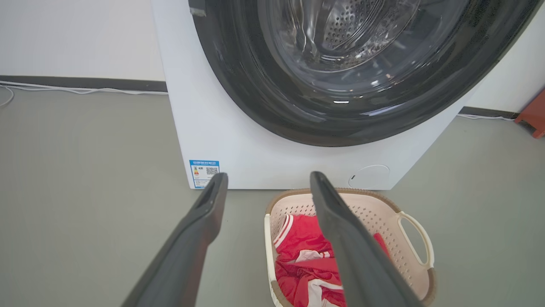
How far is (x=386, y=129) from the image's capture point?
458 mm

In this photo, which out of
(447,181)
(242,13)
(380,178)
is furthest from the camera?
(447,181)

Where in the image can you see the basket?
[382, 217]

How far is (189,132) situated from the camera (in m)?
0.509

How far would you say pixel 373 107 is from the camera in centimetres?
44.0

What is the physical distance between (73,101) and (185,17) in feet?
3.050

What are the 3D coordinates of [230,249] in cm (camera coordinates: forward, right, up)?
(52.5, -10.3, -21.7)

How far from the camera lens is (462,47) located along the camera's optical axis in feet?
1.158

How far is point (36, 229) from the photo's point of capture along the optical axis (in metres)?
0.500

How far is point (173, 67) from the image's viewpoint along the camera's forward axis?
15.59 inches

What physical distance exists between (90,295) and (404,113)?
755 millimetres

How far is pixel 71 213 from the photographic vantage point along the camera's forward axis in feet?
1.792

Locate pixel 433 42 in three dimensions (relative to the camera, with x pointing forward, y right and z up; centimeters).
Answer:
(37.6, 29.8, 22.1)

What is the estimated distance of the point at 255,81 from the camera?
1.271 ft

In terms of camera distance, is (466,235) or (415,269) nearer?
(415,269)

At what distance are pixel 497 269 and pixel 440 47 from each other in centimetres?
69.6

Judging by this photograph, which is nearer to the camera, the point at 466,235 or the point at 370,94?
the point at 370,94

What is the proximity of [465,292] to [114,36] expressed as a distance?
5.503ft
